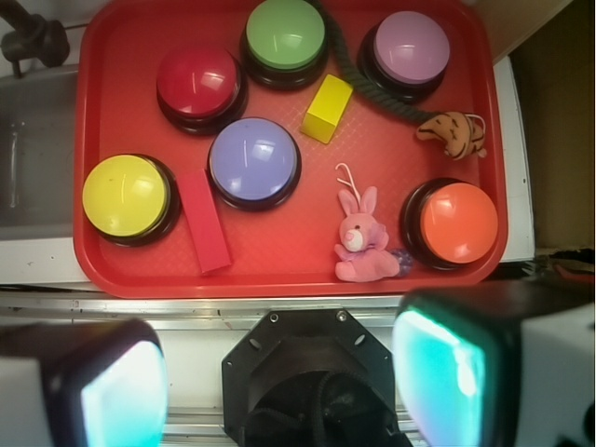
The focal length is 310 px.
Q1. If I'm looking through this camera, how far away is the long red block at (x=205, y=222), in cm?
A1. Maybe 27.9 cm.

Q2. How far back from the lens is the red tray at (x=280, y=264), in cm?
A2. Close to 28.9 cm.

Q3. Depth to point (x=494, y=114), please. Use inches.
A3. Point (x=494, y=114) sits about 11.4 in away.

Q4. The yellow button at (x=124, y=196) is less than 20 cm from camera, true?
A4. No

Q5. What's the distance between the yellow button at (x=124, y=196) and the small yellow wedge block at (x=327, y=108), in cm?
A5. About 19.5 cm.

